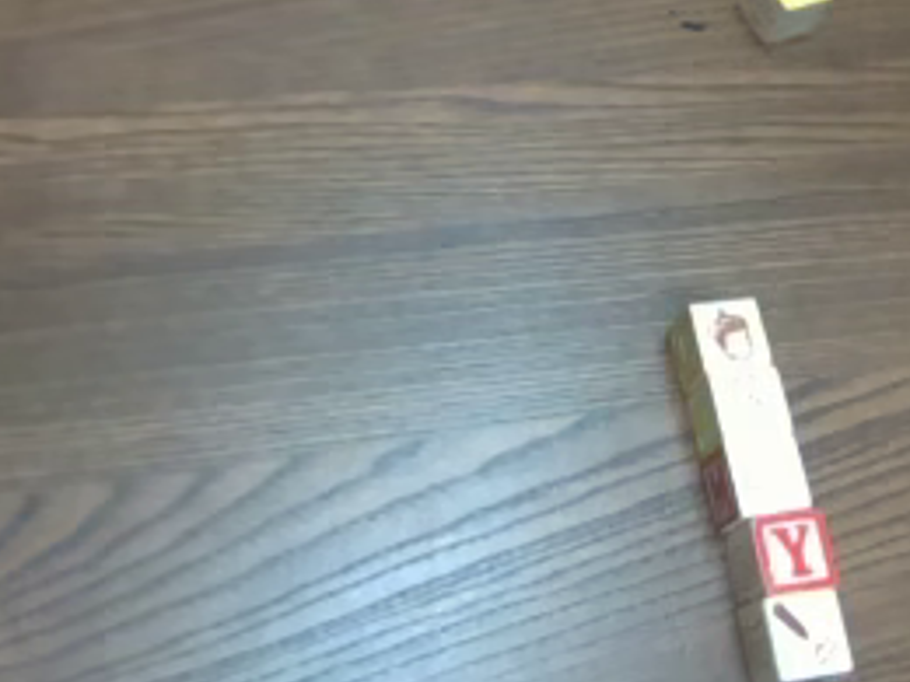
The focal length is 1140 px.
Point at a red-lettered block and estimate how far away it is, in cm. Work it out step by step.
Location: (782, 561)
Opposite edges: (731, 563), (834, 545)
Span in the image = sqrt((834 - 731)^2 + (563 - 545)^2) = 105 px
True span: about 4.0 cm
Depth = focal length * true span / span in the image = 1140 * 4.0 / 105 = 43.4 cm
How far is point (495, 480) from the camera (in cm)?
45.0
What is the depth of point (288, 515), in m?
0.426
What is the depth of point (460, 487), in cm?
44.5
